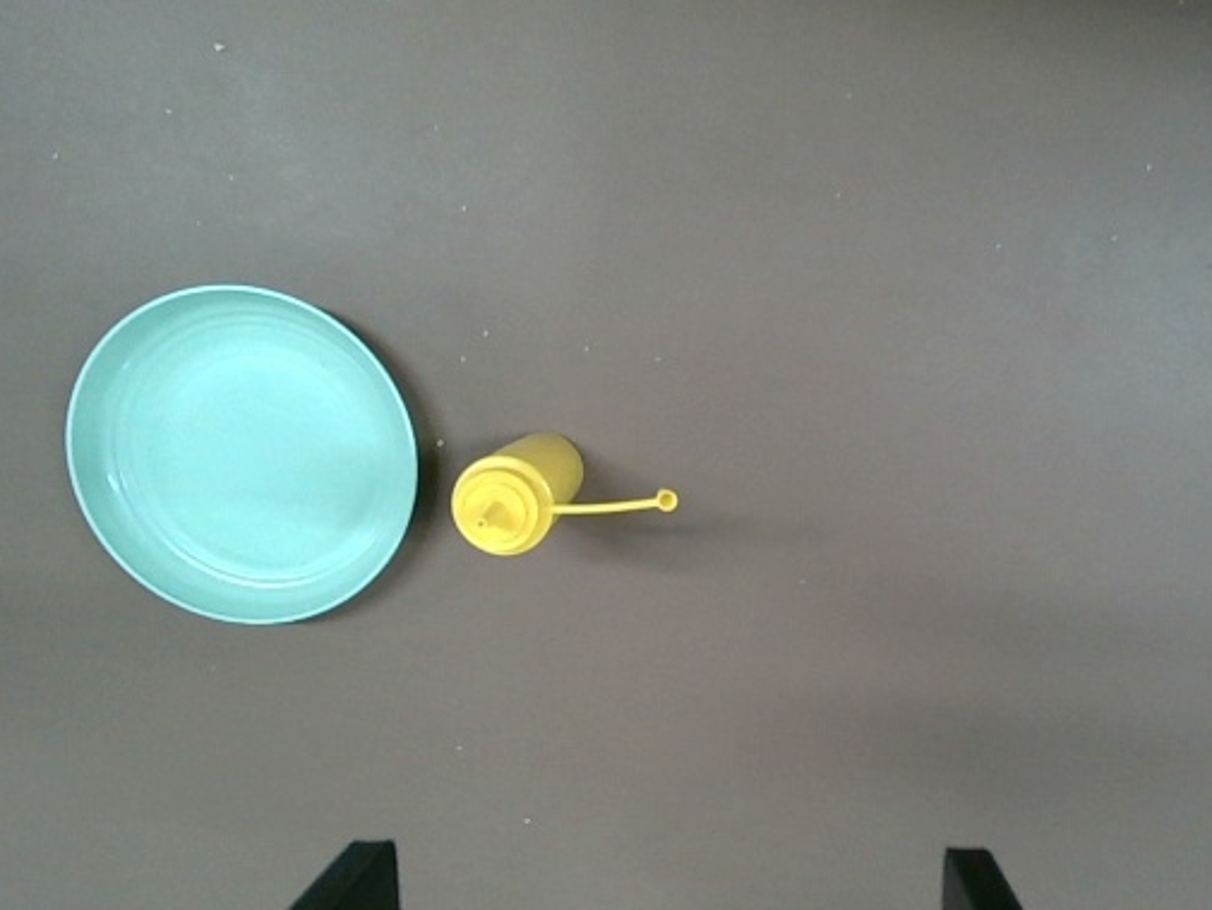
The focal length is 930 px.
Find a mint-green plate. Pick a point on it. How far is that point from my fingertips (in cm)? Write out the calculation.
Where the fingertips would meet: pixel (678, 867), depth ≈ 16.4 cm
Mint-green plate: pixel (241, 435), depth ≈ 55.2 cm
Ahead = object depth − fingertip depth = 55.2 − 16.4 = 38.8 cm
Right of the fingertips ≈ -28.7 cm
Down from the fingertips ≈ -11.6 cm
Total distance = √(ahead² + right² + down²) = √(38.8² + (-28.7)² + (-11.6)²) = 49.6 cm
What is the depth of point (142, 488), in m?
0.550
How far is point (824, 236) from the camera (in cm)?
55.3
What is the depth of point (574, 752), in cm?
61.0
